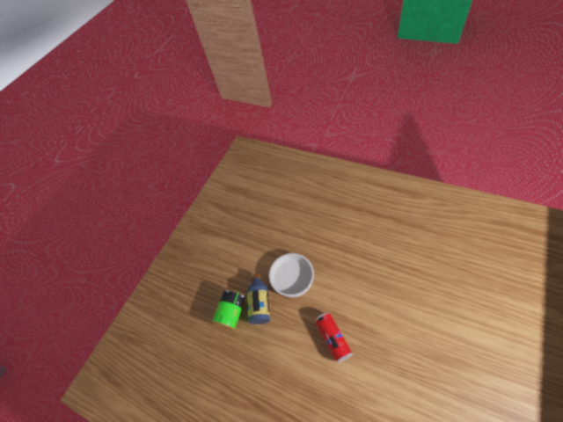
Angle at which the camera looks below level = 57°
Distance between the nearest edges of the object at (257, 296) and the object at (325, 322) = 14 centimeters
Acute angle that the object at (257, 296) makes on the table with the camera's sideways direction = 84°
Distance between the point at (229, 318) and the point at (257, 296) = 11 centimeters
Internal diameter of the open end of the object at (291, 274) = 14 centimeters
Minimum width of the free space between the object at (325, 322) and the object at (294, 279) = 9 centimeters
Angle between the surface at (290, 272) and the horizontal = 0°
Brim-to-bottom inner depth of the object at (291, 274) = 3 centimeters
